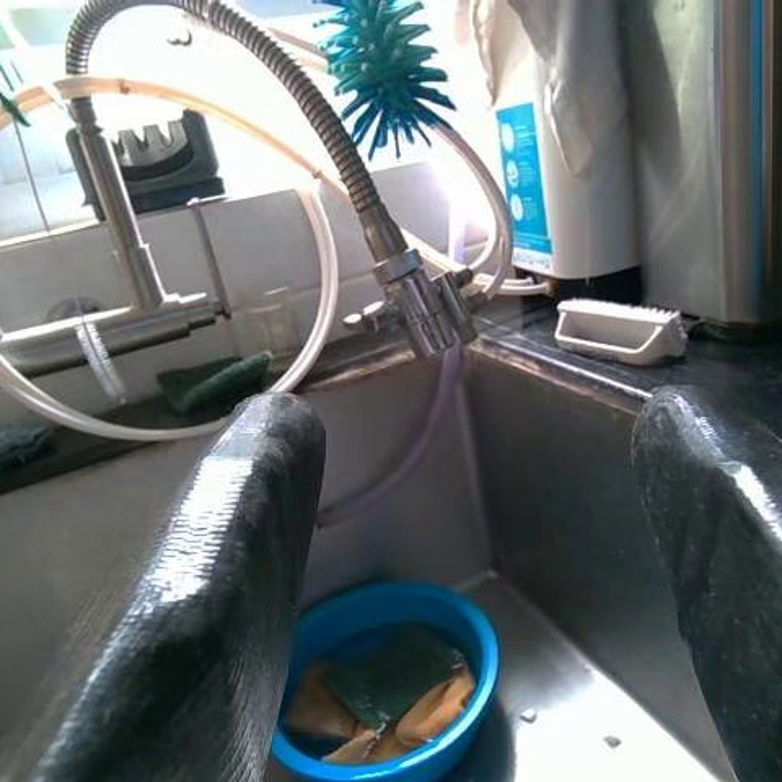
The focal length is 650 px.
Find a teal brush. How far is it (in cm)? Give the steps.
Location: (375, 61)
Edge pixels: (338, 83), (433, 54)
Apparent size = √((433 - 338)² + (83 - 54)²) = 99 px
Actual size ≈ 4.8 cm
Depth = focal length × actual size / apparent size = 650 × 4.8 / 99 = 31.5 cm
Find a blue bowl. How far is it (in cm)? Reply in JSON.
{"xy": [375, 606], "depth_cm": 47.6}
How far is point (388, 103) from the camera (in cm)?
30.5
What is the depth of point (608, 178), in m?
0.40
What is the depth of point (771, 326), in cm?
34.9
